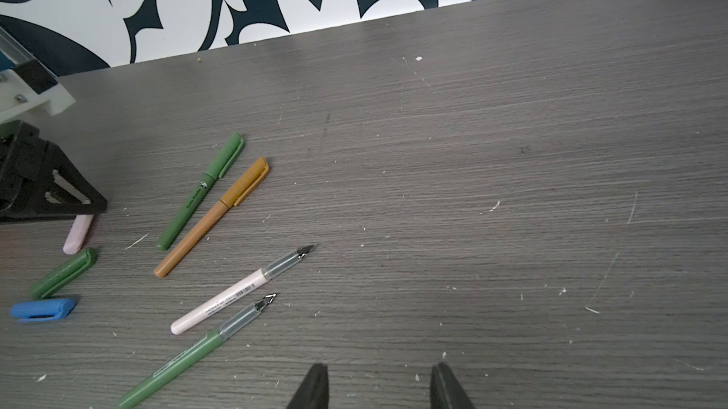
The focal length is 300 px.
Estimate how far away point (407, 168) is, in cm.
28.2
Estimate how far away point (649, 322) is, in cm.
18.0
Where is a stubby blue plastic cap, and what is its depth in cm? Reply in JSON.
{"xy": [49, 309], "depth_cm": 27.2}
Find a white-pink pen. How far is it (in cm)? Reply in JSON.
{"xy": [251, 283], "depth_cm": 24.3}
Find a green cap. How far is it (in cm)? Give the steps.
Location: (226, 157)
Edge pixels: (212, 176), (241, 137)
Span in pixels = sqrt((241 - 212)**2 + (176 - 137)**2) = 49 px
Actual span ~ 5.2 cm
Distance = focal length * actual span / span in pixels = 300 * 5.2 / 49 = 31.8 cm
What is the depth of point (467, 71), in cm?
33.9
